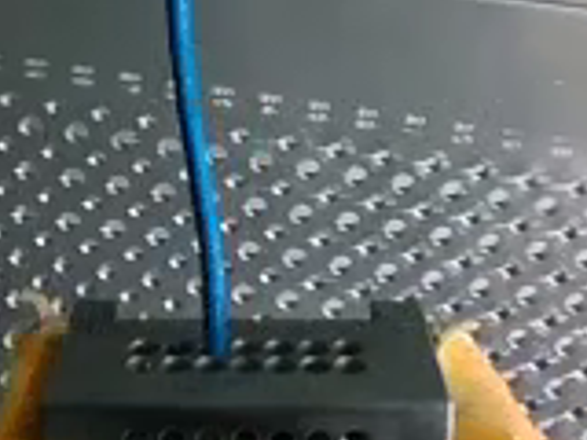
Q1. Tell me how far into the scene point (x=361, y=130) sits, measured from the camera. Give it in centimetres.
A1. 45.9 centimetres

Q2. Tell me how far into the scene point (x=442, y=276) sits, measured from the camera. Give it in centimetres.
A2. 47.7 centimetres

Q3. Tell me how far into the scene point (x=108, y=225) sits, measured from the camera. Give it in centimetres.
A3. 47.6 centimetres

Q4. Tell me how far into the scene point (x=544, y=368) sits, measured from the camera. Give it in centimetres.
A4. 48.6 centimetres

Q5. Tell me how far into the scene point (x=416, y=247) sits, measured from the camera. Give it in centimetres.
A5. 47.3 centimetres

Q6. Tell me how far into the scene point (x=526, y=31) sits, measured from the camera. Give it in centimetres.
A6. 44.4 centimetres

